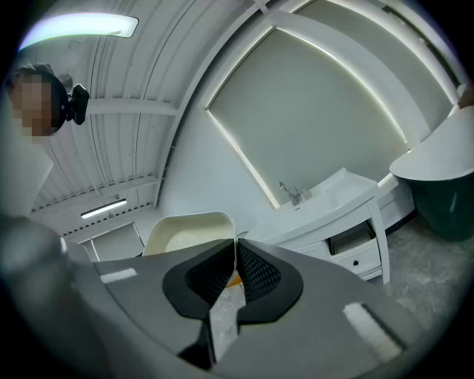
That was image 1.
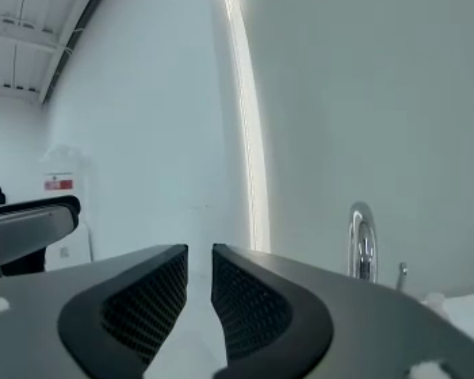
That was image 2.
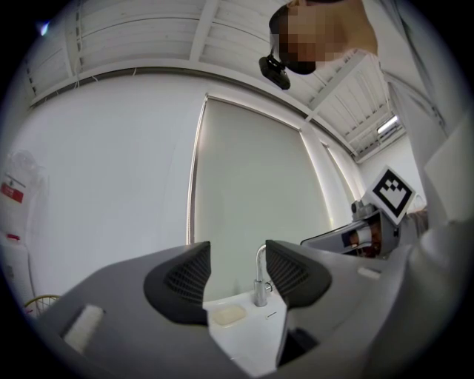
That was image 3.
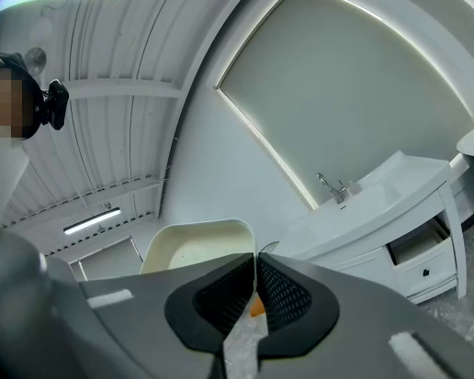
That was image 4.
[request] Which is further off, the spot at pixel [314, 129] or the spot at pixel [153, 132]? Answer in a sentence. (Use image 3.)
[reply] The farther one is the spot at pixel [314, 129].
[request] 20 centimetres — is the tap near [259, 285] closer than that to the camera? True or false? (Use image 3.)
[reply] false
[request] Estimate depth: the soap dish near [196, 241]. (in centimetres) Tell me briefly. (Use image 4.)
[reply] 15 centimetres or so.
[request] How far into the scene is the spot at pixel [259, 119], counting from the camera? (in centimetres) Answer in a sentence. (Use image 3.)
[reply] Its depth is about 124 centimetres.
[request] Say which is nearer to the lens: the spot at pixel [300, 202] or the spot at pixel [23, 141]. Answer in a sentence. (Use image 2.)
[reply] The nearer one is the spot at pixel [300, 202].
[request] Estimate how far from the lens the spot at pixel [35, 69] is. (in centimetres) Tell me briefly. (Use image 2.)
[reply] Depth: 169 centimetres.
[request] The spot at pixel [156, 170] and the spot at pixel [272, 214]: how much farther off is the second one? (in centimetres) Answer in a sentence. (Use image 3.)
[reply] The spot at pixel [272, 214] sits 30 centimetres further back.
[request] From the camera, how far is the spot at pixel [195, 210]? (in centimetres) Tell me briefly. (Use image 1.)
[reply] Roughly 201 centimetres.
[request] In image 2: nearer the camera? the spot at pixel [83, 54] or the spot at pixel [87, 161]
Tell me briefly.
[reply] the spot at pixel [87, 161]
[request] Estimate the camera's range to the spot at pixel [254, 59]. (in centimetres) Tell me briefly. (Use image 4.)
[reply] About 105 centimetres from the camera.
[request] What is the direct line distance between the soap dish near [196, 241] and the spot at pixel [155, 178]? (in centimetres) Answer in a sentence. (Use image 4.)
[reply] They're about 297 centimetres apart.
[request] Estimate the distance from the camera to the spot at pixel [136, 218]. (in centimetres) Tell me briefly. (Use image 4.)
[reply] 350 centimetres, roughly.
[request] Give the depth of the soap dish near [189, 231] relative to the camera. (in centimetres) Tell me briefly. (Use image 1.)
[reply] Approximately 14 centimetres.
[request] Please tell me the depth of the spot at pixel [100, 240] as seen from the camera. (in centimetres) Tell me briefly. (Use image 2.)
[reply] 97 centimetres from the camera.
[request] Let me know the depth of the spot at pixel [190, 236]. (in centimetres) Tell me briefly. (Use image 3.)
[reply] Approximately 48 centimetres.
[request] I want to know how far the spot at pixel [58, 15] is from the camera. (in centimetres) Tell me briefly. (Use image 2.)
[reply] About 107 centimetres.
